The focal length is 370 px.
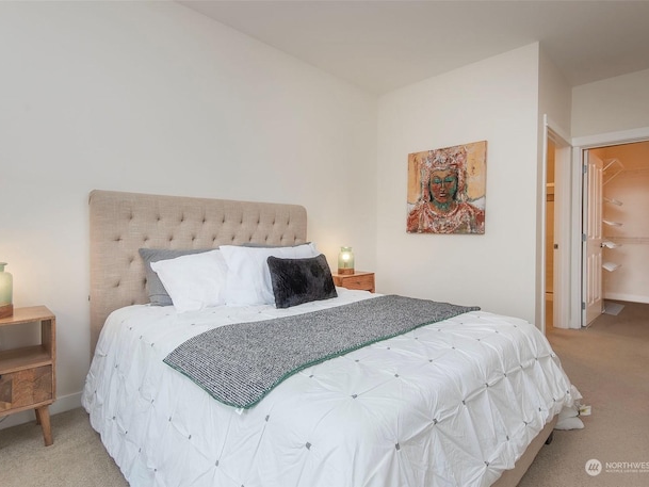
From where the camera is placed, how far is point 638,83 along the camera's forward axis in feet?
12.1

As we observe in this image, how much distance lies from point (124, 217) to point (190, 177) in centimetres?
59

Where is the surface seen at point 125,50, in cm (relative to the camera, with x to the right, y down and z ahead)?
(-132, -127, 245)

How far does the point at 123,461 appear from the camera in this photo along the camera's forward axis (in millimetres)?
1651

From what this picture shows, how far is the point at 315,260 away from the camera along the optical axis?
258 cm

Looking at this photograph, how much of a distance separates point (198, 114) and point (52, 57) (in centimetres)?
90

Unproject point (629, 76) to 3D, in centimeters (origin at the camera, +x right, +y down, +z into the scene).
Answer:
(311, -171, 375)

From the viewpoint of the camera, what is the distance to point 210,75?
2856 mm

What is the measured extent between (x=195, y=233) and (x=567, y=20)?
3.24 m

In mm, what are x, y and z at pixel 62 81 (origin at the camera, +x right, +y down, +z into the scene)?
(-1566, -968, 2214)

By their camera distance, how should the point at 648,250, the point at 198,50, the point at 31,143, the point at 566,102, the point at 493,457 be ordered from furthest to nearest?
1. the point at 648,250
2. the point at 566,102
3. the point at 198,50
4. the point at 31,143
5. the point at 493,457

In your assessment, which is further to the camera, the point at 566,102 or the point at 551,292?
the point at 551,292

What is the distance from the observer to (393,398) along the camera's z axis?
1.07 meters

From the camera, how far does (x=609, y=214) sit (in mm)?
5726

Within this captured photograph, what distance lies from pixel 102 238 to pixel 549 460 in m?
2.74

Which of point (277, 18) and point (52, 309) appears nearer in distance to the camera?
point (52, 309)

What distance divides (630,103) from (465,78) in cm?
176

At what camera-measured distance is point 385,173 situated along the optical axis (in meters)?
4.32

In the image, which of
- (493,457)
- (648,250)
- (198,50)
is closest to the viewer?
(493,457)

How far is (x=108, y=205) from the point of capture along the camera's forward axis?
7.52 feet

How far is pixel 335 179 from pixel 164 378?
9.18ft

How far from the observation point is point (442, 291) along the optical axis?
382 centimetres
